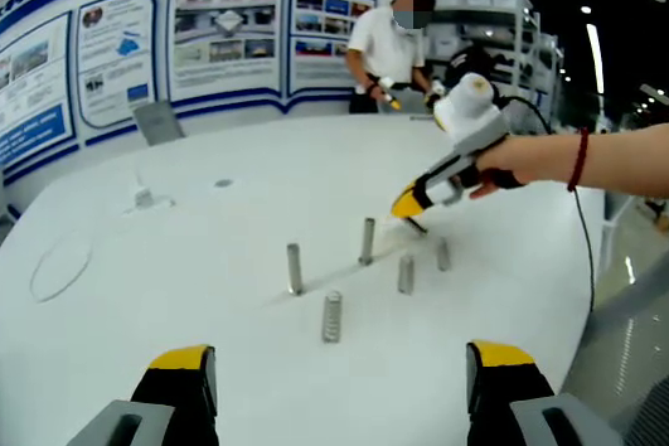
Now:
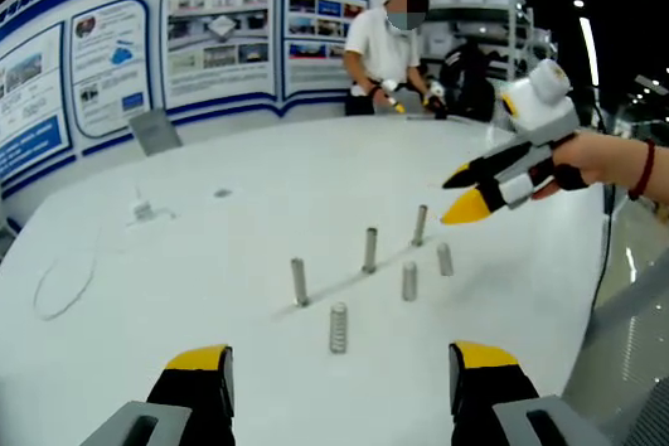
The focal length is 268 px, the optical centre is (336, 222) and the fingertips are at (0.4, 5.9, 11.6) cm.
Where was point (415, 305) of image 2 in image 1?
[411, 298]
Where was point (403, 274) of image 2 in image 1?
[400, 266]
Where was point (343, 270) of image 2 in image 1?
[339, 259]
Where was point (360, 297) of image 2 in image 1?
[356, 288]
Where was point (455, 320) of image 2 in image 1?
[453, 314]
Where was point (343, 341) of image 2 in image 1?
[337, 330]
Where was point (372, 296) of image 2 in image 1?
[368, 287]
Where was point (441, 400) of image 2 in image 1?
[444, 395]
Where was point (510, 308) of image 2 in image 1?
[508, 303]
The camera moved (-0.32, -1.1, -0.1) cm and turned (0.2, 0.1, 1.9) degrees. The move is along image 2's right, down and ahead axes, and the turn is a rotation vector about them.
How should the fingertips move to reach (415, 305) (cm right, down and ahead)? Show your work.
Match in image 1: (411, 298)
Lens distortion: too large to triangulate
Depth ≈ 26.6 cm
Right of the camera ≈ 8.4 cm
Down from the camera ≈ 8.8 cm
From the fingertips = (right, down, depth) − fingertips = (8.4, 8.8, 26.6) − (0.4, 5.9, 11.6) = (8.0, 2.9, 15.0) cm
Between the fingers? no
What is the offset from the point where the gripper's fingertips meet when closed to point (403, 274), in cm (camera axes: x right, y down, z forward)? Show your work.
Match in image 1: (400, 266)
Lens distortion: small
Corrected for the turn = (400, 266) rotated by (-0.2, -0.1, -1.9) degrees = (401, 265)
Parallax in y = 265 − 274 = -9 px, too small to triangulate
Depth ≈ 30.1 cm
Right of the camera ≈ 7.8 cm
Down from the camera ≈ 6.0 cm
From the fingertips = (right, down, depth) − fingertips = (7.8, 6.0, 30.1) − (0.4, 5.9, 11.6) = (7.4, 0.1, 18.5) cm
Between the fingers? no
